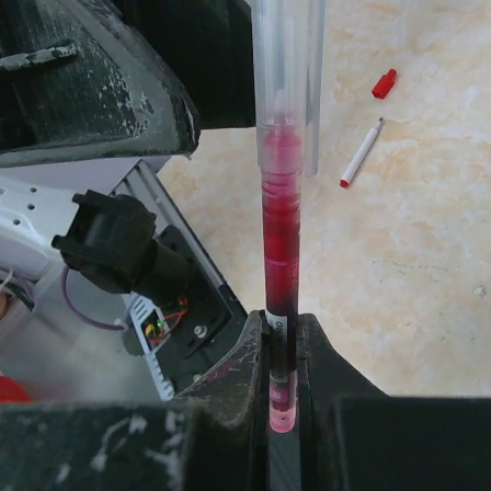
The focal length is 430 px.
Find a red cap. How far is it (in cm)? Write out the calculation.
Pixel: (383, 87)
Endpoints: (375, 97), (395, 70)
Apparent size = sqrt((395 - 375)^2 + (97 - 70)^2) = 34 px
True size ≈ 3.8 cm
Distance from the camera = focal length * true size / apparent size = 430 * 3.8 / 34 = 48.1 cm
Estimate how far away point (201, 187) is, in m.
0.596
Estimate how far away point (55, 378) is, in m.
0.576
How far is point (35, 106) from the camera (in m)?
0.114
